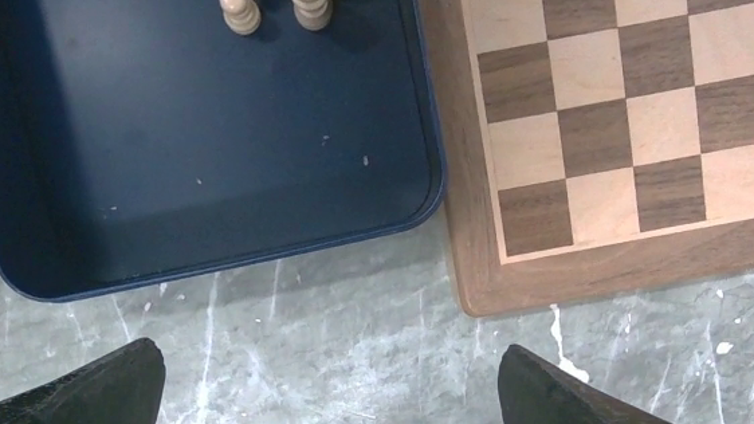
How far am I from the dark blue tray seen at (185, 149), measured at the fingertips? Reply in plain English. Answer: The dark blue tray is located 16.7cm from the end effector's fingertips.
Compute the lateral displacement of the board seen at (679, 91) from the center of the fingertips. Reply in plain English. Answer: To be in line with the board seen at (679, 91), the fingertips should slide 14.8cm to the right.
How far from the camera would you say the board seen at (679, 91) is? Reply in plain English. Answer: From where the picture was taken, the board seen at (679, 91) is about 25.1cm away.
